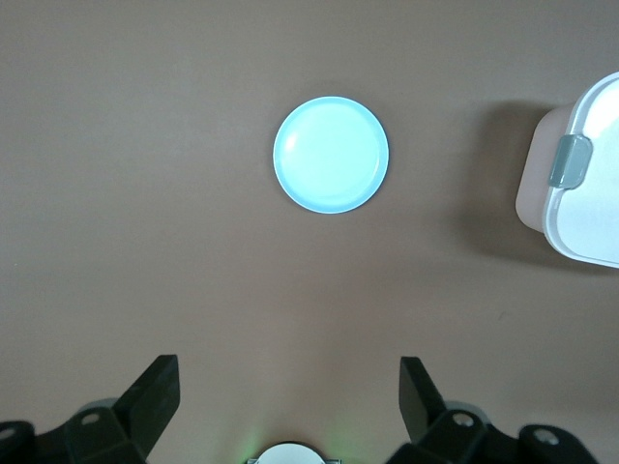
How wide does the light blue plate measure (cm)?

The real width of the light blue plate is roughly 18.8 centimeters.

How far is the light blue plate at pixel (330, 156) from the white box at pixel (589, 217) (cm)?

The segment joining the light blue plate and the white box has a length of 36.9 centimeters.

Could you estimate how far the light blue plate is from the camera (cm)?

The estimated depth of the light blue plate from the camera is 61.4 centimeters.

